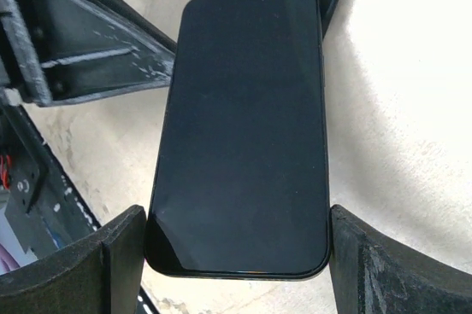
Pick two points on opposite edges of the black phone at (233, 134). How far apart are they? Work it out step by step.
Physical span ≈ 6.8 cm
Endpoints: (162, 134), (325, 134)
Span in pixels = 325 − 162 = 163 px
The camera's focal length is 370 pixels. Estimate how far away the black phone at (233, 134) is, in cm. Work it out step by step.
Distance from the camera = focal length × physical span ÷ span in pixels = 370 × 6.8 ÷ 163 = 15.4 cm
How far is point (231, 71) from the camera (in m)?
0.166
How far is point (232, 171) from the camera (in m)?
0.147
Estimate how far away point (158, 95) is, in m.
0.276
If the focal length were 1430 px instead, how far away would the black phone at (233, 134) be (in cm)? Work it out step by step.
Distance from the camera = focal length × physical span ÷ span in pixels = 1430 × 6.8 ÷ 163 = 59.7 cm
